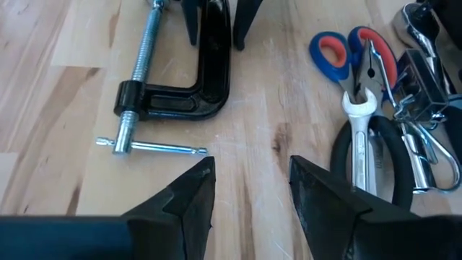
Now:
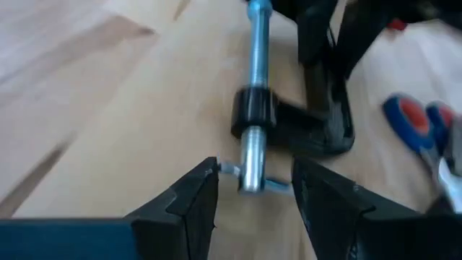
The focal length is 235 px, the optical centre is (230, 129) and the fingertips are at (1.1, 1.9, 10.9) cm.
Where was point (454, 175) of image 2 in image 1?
[354, 104]
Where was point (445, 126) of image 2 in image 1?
[361, 51]
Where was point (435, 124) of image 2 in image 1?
[353, 51]
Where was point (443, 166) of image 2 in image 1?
[346, 98]
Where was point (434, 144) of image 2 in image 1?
[351, 72]
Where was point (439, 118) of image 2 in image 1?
[357, 44]
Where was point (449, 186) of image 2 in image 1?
[350, 114]
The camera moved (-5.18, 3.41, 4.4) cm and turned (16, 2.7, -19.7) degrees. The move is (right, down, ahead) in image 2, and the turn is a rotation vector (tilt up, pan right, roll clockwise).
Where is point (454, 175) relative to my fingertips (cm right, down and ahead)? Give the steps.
Match in image 1: (354, 104)
Lens distortion: small
Corrected for the turn = (354, 104) rotated by (-16, -2.7, 19.7) degrees = (334, 211)
Disparity in x = 334 − 454 = -120 px
Pixels from centre = 334 − 230 = 104 px
Depth = (focal length × move right − pixels from centre × move ahead) / disparity = (235 × (-5.18) − 104 × 4.4) / (-120) = (-1217.3 − 457.6) / (-120) = -1674.9 / (-120) = 14.0 cm
Right of the camera ≈ 13.5 cm
Down from the camera ≈ 2.8 cm
Offset = (right, down, depth) − fingertips = (13.5, 2.8, 14.0) − (1.1, 1.9, 10.9) = (12.4, 0.9, 3.1) cm
Is that point where the fingertips would close? no
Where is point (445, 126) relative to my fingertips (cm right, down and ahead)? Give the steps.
Match in image 1: (361, 51)
Lens distortion: small
Corrected for the turn = (361, 51) rotated by (-16, -2.7, 19.7) degrees = (351, 163)
Disparity in x = 351 − 445 = -94 px
Pixels from centre = 351 − 230 = 121 px
Depth = (focal length × move right − pixels from centre × move ahead) / disparity = (235 × (-5.18) − 121 × 4.4) / (-94) = (-1217.3 − 532.4) / (-94) = -1749.7 / (-94) = 18.6 cm
Right of the camera ≈ 17.2 cm
Down from the camera ≈ -0.2 cm
Offset = (right, down, depth) − fingertips = (17.2, -0.2, 18.6) − (1.1, 1.9, 10.9) = (16.1, -2.1, 7.7) cm
Is that point where the fingertips would close? no
